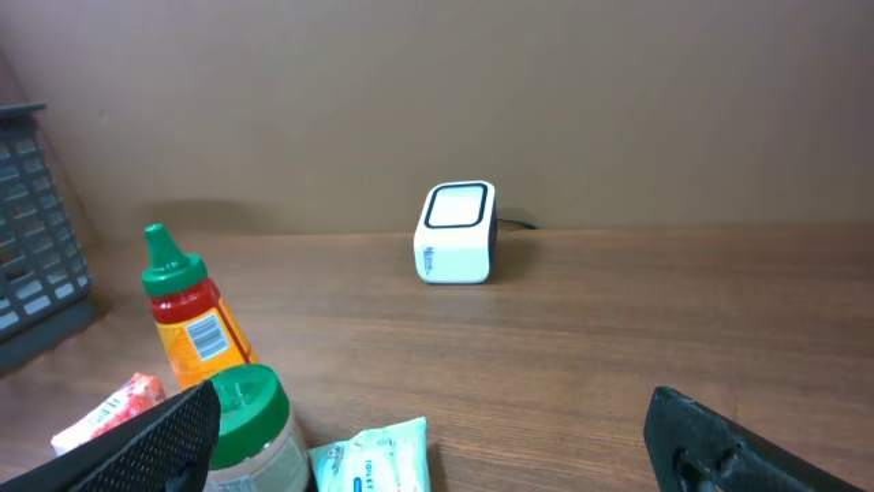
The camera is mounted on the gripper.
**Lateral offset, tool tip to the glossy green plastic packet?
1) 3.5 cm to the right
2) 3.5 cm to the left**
2

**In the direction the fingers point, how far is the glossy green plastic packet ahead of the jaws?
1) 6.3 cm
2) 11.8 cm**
2

